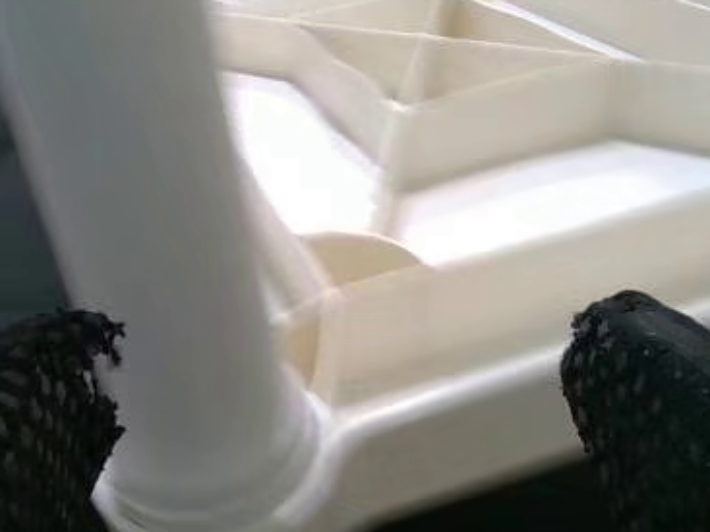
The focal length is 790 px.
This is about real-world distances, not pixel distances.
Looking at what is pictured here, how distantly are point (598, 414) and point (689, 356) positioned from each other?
0.015 m

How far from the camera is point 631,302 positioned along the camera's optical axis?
0.319 feet

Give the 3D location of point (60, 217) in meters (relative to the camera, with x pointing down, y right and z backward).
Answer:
(-0.010, -0.057, -0.149)

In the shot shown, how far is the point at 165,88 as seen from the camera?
0.458 feet

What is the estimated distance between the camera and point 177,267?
0.152 meters

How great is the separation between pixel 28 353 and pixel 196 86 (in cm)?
7.7

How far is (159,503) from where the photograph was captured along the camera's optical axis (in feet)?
0.567

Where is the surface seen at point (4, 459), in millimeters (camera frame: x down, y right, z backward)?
(17, -32, -67)

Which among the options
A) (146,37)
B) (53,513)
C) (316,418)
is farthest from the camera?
(316,418)

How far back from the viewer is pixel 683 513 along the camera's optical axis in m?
0.076

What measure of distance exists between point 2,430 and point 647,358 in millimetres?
65

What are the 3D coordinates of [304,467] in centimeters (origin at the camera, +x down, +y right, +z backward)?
(4.9, -1.2, -18.7)

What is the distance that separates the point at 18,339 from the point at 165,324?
7.3 centimetres

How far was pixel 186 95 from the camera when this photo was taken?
14.3 cm

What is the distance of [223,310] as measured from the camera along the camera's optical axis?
0.527ft

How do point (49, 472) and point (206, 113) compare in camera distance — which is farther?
point (206, 113)

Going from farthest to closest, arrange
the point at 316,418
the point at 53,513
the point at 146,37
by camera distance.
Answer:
the point at 316,418, the point at 146,37, the point at 53,513

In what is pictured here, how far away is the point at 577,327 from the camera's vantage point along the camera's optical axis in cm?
10.0

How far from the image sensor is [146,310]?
0.154 meters

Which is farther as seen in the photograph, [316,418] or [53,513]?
[316,418]

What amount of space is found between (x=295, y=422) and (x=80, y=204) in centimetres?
7.4

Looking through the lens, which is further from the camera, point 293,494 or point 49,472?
point 293,494
